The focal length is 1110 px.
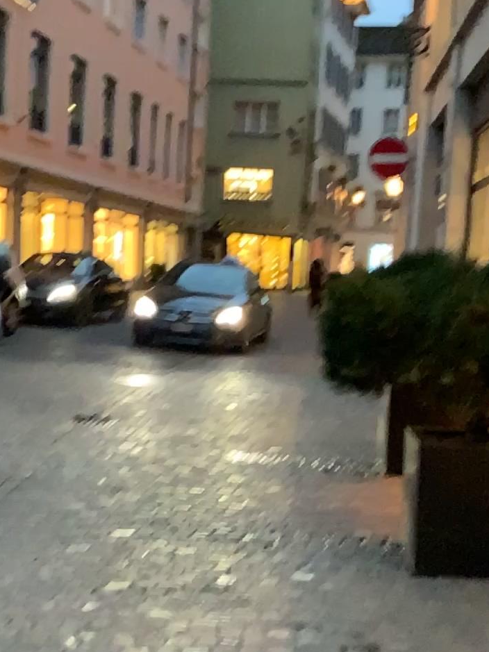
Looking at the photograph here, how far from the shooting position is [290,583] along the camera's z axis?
15.4 feet

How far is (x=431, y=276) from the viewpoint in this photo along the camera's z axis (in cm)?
480

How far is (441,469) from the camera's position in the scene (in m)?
4.74

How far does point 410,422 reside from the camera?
480 cm
